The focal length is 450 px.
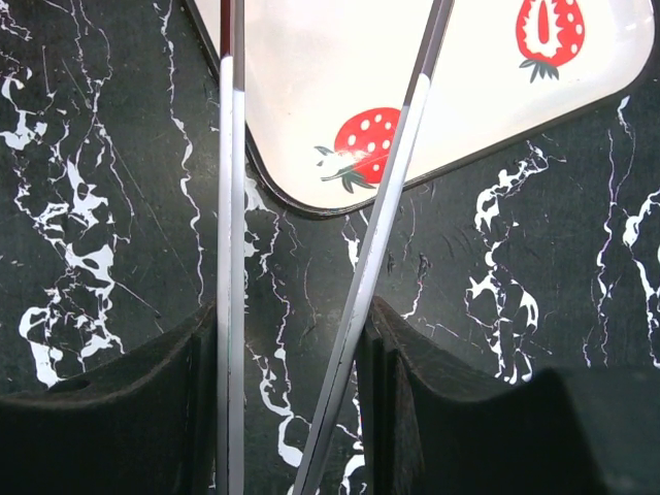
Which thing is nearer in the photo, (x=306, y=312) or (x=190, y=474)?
(x=190, y=474)

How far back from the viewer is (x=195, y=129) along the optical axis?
0.263 metres

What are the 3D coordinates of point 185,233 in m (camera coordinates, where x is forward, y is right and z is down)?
(0.267, -0.087, -0.008)

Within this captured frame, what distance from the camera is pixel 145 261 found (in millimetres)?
266

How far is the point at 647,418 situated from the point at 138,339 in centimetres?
27.8

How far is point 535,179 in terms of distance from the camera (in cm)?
29.5

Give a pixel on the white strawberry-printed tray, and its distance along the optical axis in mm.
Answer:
[459,93], 278 mm

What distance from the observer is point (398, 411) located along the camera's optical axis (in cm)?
8.5

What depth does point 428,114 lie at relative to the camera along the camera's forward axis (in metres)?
0.276

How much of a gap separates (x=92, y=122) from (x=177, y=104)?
0.050 meters

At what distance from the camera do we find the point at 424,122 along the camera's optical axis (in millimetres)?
276

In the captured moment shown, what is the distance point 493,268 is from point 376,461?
0.212 meters

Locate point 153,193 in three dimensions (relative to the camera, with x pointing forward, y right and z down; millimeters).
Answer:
(263, -105, -32)

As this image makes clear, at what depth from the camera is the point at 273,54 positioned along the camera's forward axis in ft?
0.856

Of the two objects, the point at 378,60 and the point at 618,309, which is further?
the point at 618,309

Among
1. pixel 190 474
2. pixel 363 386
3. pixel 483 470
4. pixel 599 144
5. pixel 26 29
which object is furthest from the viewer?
pixel 599 144

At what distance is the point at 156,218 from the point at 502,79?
22.9 cm

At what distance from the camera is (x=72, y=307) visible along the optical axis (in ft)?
0.860
